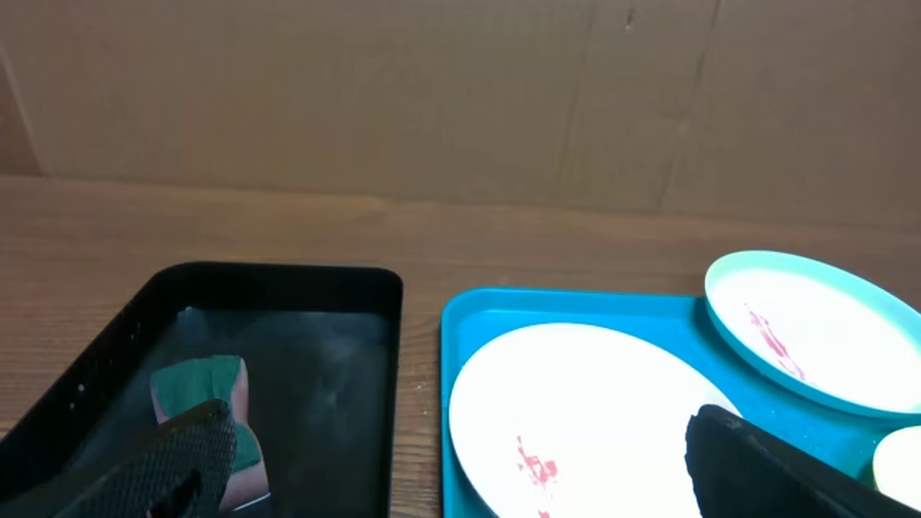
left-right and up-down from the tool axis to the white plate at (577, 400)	7.8 centimeters to the right, then 15.5 centimeters down
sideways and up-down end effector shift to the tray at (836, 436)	25.4 centimeters to the right, then 17.4 centimeters down
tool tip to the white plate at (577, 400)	24.6 centimeters
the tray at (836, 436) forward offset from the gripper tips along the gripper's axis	15.9 centimeters
